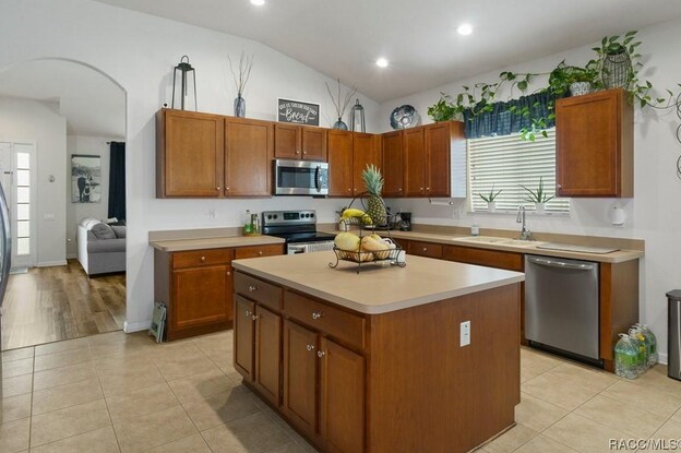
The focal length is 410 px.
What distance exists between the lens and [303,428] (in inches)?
86.8

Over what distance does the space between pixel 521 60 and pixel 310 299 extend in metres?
3.54

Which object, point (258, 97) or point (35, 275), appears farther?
point (35, 275)

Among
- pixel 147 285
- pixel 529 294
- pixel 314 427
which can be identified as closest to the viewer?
pixel 314 427

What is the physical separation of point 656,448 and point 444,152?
10.7ft

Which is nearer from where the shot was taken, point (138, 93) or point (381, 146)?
point (138, 93)

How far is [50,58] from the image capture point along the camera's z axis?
3.70 m

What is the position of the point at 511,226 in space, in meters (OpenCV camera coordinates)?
(1.82, 0.00, 4.43)

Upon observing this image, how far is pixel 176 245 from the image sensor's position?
12.9ft

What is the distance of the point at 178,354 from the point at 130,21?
10.5 ft

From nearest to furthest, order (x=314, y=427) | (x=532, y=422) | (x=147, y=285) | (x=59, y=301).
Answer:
(x=314, y=427), (x=532, y=422), (x=147, y=285), (x=59, y=301)

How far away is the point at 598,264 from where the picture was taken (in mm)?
3175

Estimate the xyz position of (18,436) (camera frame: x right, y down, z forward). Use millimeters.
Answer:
(-1803, 1171, 2323)

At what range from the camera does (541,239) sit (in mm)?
4138

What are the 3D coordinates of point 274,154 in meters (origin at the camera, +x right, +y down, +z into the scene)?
(-0.74, -0.81, 4.67)

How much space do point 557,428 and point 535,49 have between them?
3281 millimetres

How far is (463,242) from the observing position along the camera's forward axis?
13.5 ft

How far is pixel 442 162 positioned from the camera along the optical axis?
15.6 ft

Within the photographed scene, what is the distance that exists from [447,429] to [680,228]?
2635mm

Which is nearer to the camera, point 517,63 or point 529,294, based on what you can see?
point 529,294

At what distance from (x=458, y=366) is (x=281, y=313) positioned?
98 centimetres

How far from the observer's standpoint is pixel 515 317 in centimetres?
231

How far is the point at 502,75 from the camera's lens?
14.3 feet
